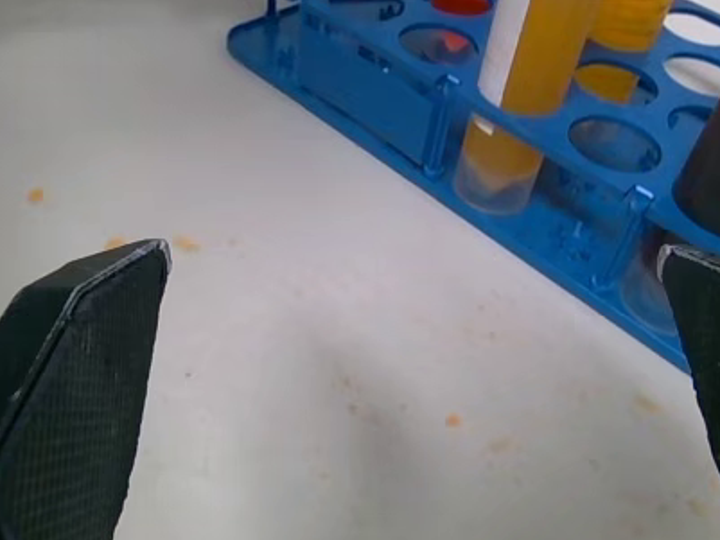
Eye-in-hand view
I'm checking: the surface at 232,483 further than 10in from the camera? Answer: No
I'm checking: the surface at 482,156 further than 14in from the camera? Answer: No
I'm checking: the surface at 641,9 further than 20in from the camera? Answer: No
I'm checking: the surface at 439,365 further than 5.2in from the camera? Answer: Yes
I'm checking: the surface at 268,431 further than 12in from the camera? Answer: No
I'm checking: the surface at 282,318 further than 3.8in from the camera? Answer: Yes
